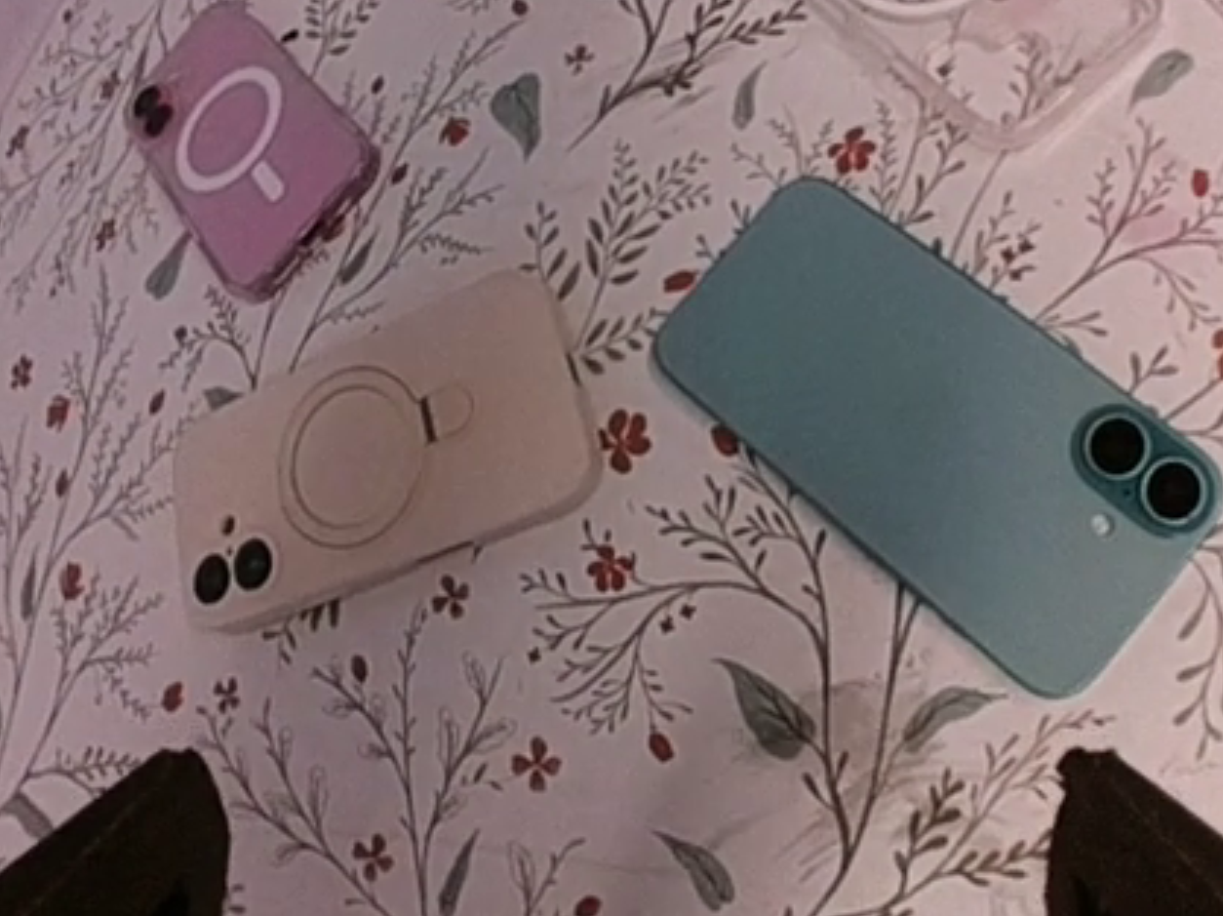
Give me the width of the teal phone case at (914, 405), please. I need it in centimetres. 7.0cm
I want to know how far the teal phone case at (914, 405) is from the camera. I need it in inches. 9.5in
